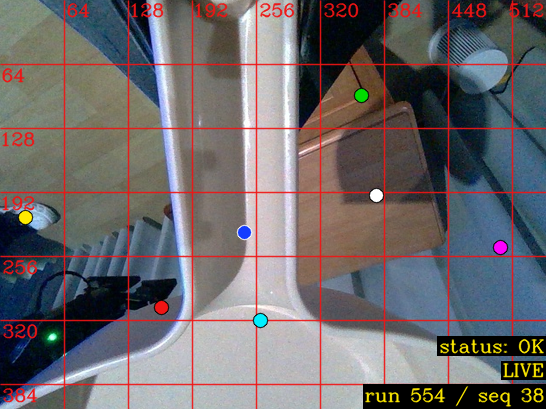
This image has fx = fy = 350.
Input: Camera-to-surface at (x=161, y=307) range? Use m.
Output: 0.105m, roughly.
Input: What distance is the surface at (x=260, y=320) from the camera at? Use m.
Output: Roughly 0.163m from the viewpoint.
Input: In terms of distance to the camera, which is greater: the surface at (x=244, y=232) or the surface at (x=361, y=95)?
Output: Farther: the surface at (x=361, y=95)
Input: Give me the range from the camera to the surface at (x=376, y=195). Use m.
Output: Looks like 0.640m.
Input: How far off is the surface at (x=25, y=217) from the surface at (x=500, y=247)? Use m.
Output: That's roughly 1.601m.
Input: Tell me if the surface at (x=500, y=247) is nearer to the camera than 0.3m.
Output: nope
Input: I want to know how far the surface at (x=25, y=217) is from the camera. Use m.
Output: Roughly 1.368m.
